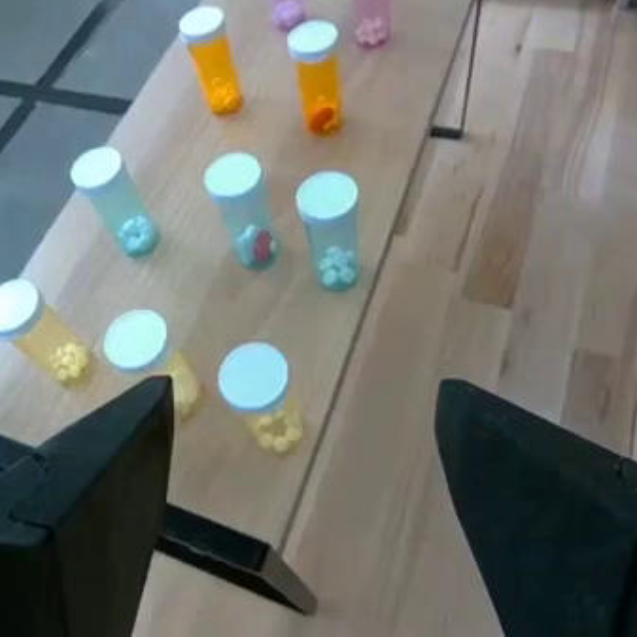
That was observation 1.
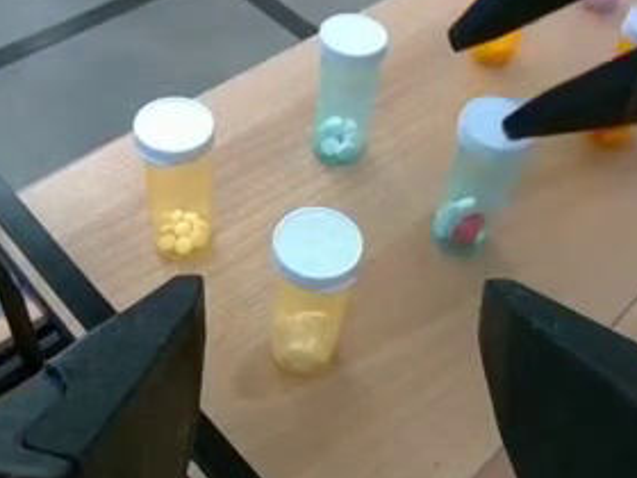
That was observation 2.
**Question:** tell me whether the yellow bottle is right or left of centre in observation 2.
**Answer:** left

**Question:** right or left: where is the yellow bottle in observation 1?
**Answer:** left

